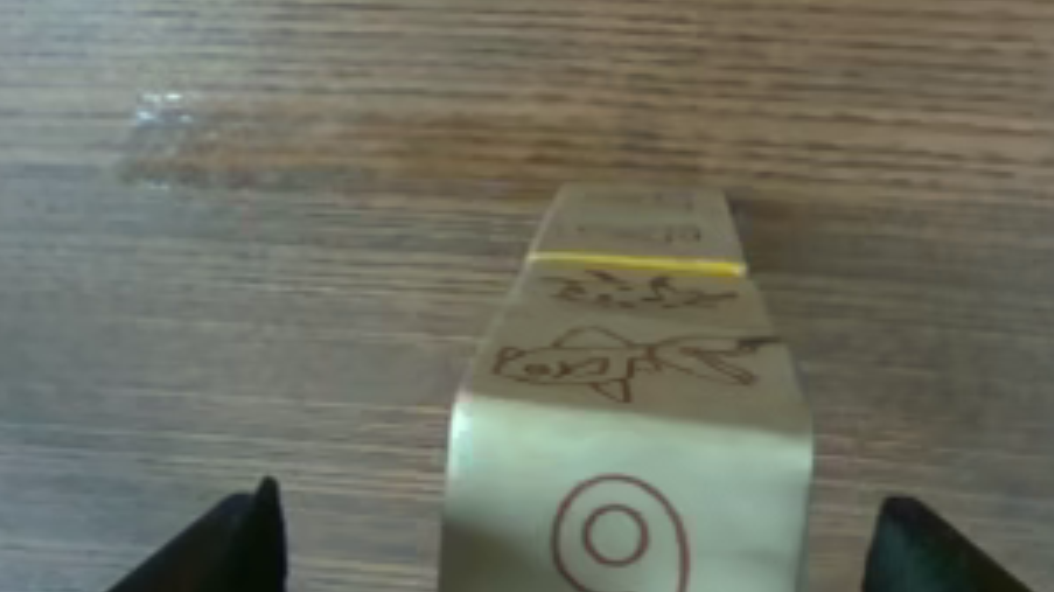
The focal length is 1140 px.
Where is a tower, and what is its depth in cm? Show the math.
Pixel: (628, 516)
Edges: (445, 454), (812, 481)
Size in the image = √((812 - 445)² + (481 - 454)²) = 368 px
Real size ≈ 3.0 cm
Depth = focal length × real size / size in the image = 1140 × 3.0 / 368 = 9.3 cm
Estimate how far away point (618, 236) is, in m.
0.17
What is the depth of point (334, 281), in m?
0.22
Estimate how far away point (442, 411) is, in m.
0.22
